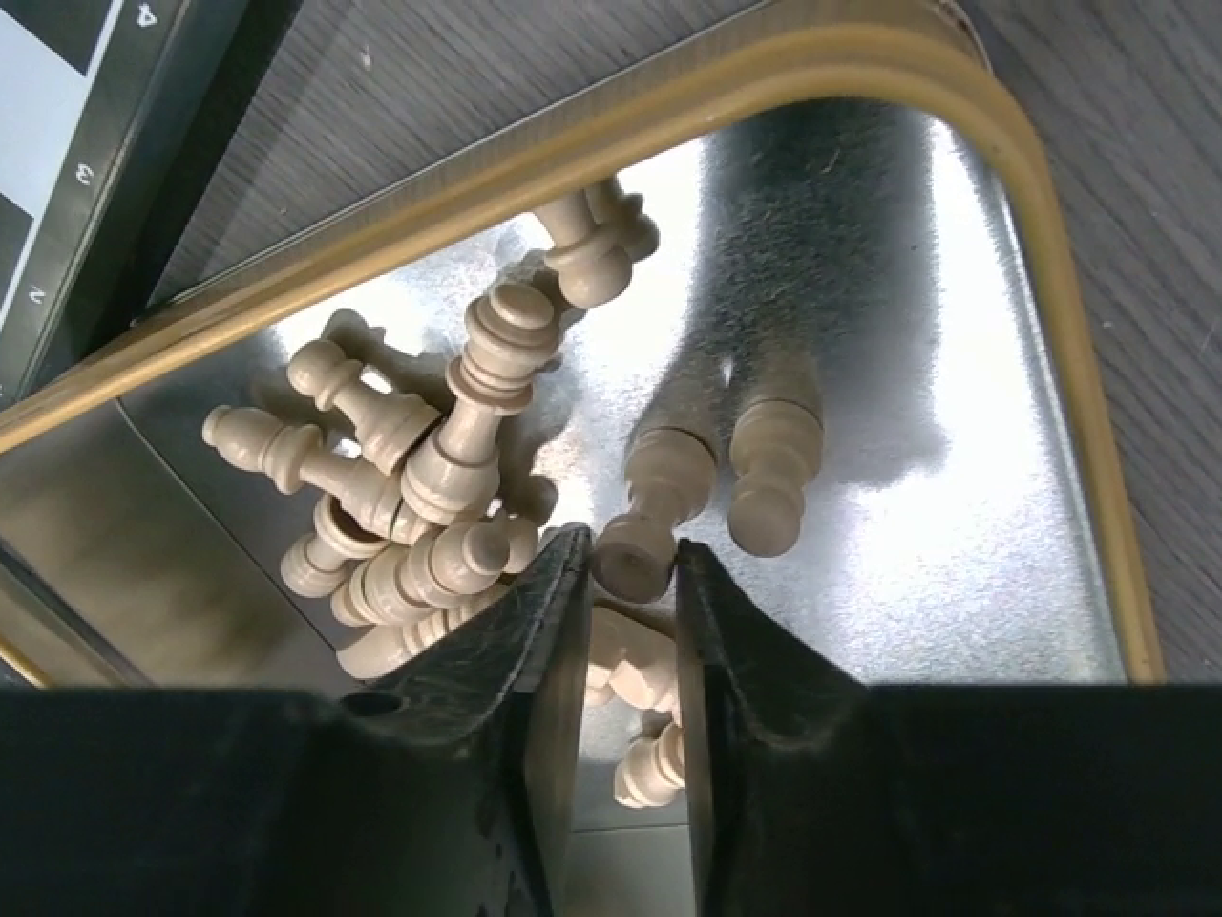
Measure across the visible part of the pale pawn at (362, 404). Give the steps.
True span ~ 2.8 cm
Edges: (298, 352), (412, 444)
Span in the image = sqrt((412 - 298)**2 + (444 - 352)**2) = 146 px
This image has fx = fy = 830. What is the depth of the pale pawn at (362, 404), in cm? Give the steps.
Distance from the camera = focal length * true span / span in the image = 830 * 2.8 / 146 = 15.9 cm
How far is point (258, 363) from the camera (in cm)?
16.6
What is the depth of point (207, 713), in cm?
3.4
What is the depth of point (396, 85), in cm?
13.2
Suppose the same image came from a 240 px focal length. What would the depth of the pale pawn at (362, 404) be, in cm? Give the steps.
Distance from the camera = focal length * true span / span in the image = 240 * 2.8 / 146 = 4.6 cm
